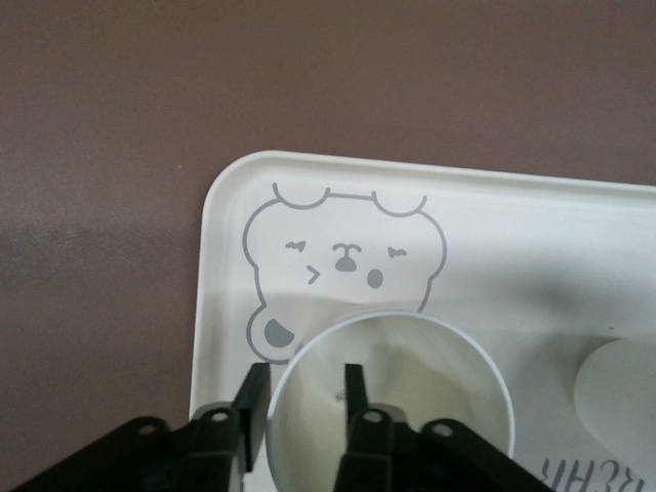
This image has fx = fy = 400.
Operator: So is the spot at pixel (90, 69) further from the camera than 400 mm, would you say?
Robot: nope
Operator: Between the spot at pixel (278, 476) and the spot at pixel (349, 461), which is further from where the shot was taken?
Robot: the spot at pixel (278, 476)
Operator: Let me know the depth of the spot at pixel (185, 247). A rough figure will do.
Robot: around 198 mm
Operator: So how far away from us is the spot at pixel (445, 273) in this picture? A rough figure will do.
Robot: around 206 mm
